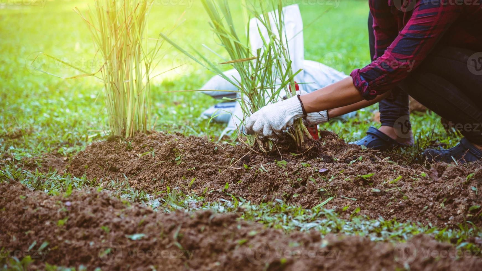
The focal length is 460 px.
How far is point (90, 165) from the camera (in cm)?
158.6
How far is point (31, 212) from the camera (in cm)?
117.1
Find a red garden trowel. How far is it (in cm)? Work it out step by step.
Pixel: (312, 127)
Edges: (294, 81), (317, 139)
Size in the image = sqrt((317 - 294)^2 + (139 - 81)^2) = 62 px
Real size: about 21.4 cm
Distance = focal length * real size / size in the image = 460 * 21.4 / 62 = 158.8 cm
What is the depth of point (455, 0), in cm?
134.1
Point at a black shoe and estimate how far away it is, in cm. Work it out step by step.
Pixel: (378, 140)
Edges: (354, 142), (406, 145)
Size in the image = sqrt((406 - 354)^2 + (145 - 142)^2) = 52 px
Real size: about 20.1 cm
Distance = focal length * real size / size in the image = 460 * 20.1 / 52 = 177.8 cm
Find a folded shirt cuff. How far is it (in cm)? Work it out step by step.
Pixel: (362, 85)
Edges: (352, 71), (372, 99)
Size in the image = sqrt((372 - 352)^2 + (99 - 71)^2) = 34 px
Real size: about 10.5 cm
Distance = focal length * real size / size in the image = 460 * 10.5 / 34 = 142.1 cm
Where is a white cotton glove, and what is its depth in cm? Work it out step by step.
Pixel: (274, 118)
Edges: (246, 132), (300, 105)
Size in the image = sqrt((300 - 246)^2 + (132 - 105)^2) = 60 px
Real size: about 19.1 cm
Distance = focal length * real size / size in the image = 460 * 19.1 / 60 = 146.4 cm
